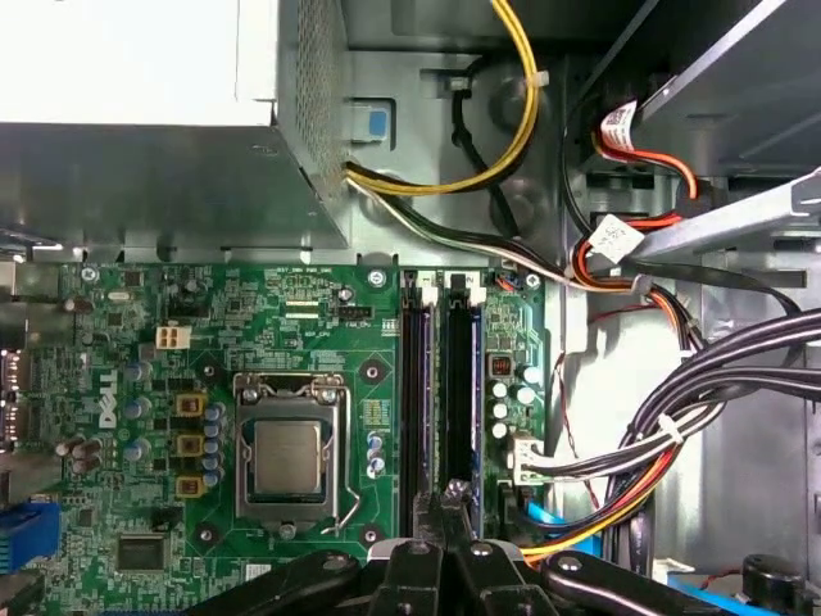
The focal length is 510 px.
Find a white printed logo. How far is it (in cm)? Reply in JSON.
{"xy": [107, 403], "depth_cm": 23.2}
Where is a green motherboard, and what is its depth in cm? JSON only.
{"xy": [172, 381], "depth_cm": 23.2}
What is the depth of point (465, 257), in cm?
24.5
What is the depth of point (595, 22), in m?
0.220
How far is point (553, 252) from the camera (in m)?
0.248
